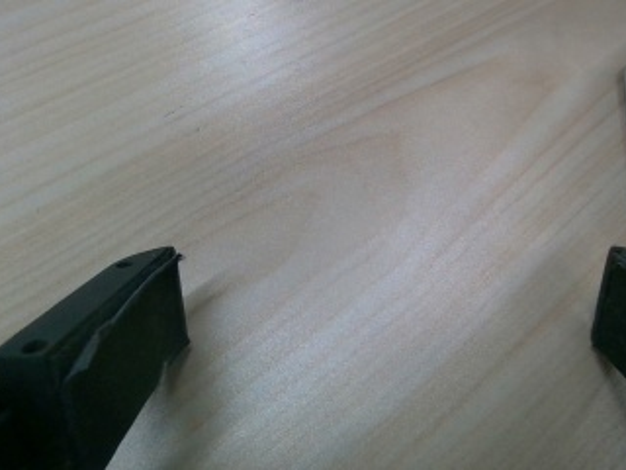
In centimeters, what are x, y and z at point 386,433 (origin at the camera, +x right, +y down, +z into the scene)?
(1.6, 4.3, 9.1)

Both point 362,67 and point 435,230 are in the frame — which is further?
point 362,67

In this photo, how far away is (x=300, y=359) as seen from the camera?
0.325 ft

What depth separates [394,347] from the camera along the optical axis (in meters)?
0.099

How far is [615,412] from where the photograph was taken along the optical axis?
8.9 centimetres

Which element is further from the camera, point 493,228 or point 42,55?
point 42,55

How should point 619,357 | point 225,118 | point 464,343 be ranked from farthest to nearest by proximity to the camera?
1. point 225,118
2. point 464,343
3. point 619,357

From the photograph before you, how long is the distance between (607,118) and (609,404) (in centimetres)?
8.6

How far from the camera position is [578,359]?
3.72 inches

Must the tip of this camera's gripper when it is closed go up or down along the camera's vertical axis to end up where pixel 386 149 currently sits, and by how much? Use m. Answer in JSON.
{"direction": "up", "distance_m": 0.033}

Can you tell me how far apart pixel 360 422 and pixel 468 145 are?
0.270 ft

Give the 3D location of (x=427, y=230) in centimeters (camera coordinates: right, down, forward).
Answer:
(3.1, -0.1, 11.2)

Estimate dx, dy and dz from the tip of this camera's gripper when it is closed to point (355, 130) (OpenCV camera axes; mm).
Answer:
(-5, -39, 16)

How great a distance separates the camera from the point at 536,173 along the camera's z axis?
0.117 metres

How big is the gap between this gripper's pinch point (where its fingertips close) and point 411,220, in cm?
1.4

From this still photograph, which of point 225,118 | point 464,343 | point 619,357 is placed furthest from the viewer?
point 225,118

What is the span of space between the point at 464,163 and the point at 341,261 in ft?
0.155

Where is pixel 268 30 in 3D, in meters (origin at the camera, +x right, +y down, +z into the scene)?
(-0.015, -0.072, 0.150)

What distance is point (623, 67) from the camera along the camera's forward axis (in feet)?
0.437

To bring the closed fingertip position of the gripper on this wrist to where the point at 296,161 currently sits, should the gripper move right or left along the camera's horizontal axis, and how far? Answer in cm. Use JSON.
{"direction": "left", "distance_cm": 2.3}

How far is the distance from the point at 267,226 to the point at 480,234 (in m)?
0.057

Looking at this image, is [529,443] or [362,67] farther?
[362,67]

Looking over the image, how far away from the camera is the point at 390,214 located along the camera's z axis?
115 mm

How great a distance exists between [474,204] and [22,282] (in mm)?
120

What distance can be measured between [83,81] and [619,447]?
17.9 centimetres

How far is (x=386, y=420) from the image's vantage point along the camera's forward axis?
0.092 metres

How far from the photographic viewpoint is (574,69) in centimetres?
13.4
